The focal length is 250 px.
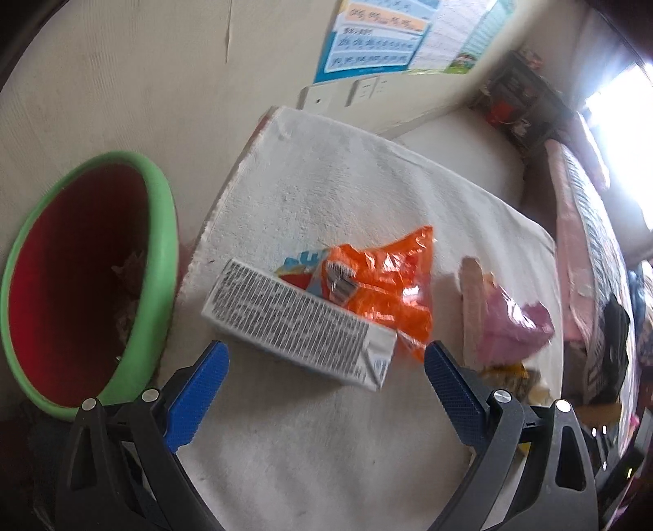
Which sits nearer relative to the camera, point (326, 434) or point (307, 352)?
point (307, 352)

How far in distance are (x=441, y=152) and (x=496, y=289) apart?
1.16 metres

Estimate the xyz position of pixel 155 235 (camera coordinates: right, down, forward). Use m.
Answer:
(-0.108, -0.025, 0.130)

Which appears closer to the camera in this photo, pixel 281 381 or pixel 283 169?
pixel 281 381

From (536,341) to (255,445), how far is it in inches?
9.97

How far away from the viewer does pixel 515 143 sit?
4.855ft

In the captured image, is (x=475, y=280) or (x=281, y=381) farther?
(x=475, y=280)

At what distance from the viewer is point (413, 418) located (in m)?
0.18

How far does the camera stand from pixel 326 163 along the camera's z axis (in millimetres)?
241

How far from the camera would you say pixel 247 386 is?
6.16 inches

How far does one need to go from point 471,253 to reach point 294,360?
0.780 ft

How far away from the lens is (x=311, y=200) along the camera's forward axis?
0.22 meters

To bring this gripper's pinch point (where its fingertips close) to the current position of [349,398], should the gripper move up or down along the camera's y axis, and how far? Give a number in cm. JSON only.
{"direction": "down", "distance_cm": 5.9}

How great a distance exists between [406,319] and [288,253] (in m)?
0.10

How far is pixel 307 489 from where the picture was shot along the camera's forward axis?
0.14 m

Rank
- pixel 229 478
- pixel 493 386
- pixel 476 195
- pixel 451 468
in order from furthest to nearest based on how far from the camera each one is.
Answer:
pixel 476 195 > pixel 493 386 > pixel 451 468 > pixel 229 478

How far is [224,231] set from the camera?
187mm

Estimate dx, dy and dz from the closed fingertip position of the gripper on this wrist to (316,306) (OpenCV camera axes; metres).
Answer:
(-0.005, -0.017, 0.005)

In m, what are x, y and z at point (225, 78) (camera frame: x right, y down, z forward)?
(-0.144, -0.277, 0.251)

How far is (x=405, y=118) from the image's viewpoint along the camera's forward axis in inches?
35.45

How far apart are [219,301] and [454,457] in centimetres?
25.0

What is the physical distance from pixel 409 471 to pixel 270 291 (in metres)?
0.19

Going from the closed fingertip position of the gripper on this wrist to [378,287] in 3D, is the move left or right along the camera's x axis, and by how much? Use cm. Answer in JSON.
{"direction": "right", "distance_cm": 3.3}

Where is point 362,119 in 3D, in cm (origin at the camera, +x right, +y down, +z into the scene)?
(10.8, -48.0, 66.4)

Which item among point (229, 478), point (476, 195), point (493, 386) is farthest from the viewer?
point (476, 195)

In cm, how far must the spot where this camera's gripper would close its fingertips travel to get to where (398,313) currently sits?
6.0

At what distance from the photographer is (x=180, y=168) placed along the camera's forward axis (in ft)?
1.09
